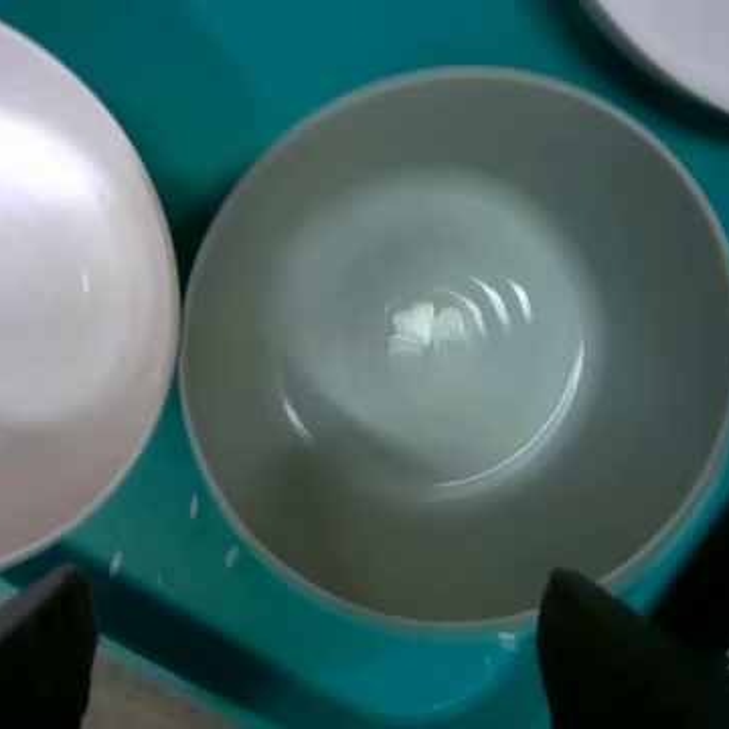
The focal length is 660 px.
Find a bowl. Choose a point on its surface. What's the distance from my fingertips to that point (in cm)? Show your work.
Where the fingertips would meet: pixel (312, 602), depth ≈ 9.5 cm
Bowl: pixel (462, 365), depth ≈ 18.5 cm
Ahead = object depth − fingertip depth = 18.5 − 9.5 = 9.0 cm
Right of the fingertips ≈ 4.2 cm
Down from the fingertips ≈ -3.4 cm
Distance = √(ahead² + right² + down²) = √(9.0² + 4.2² + (-3.4)²) = 10.5 cm
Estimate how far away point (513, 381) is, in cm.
18.7
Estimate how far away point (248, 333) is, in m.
0.172
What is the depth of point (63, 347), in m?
0.170
